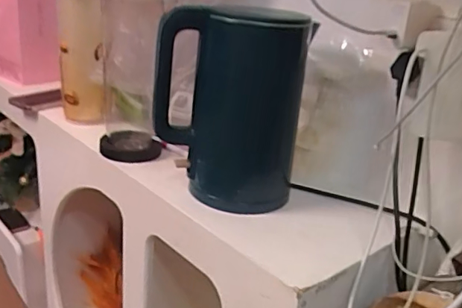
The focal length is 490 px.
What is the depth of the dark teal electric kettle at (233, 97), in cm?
63.4
